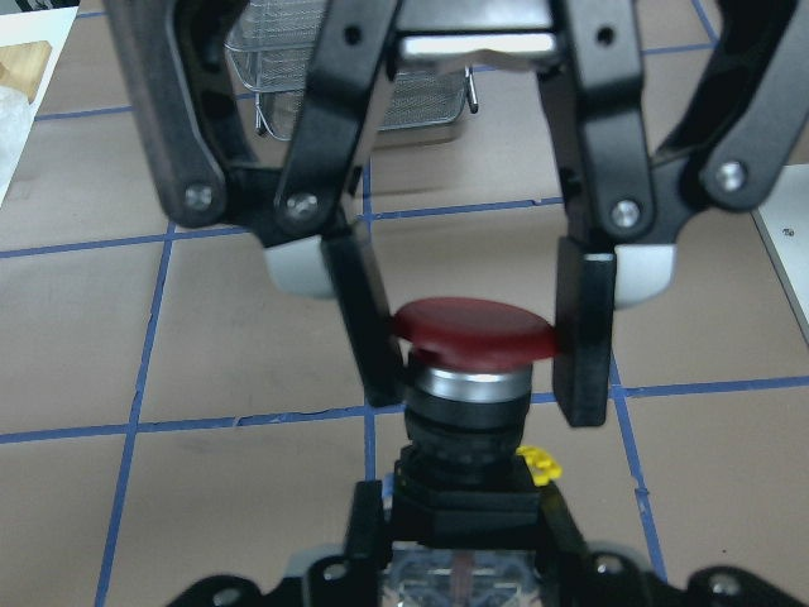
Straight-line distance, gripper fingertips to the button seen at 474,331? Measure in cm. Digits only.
6
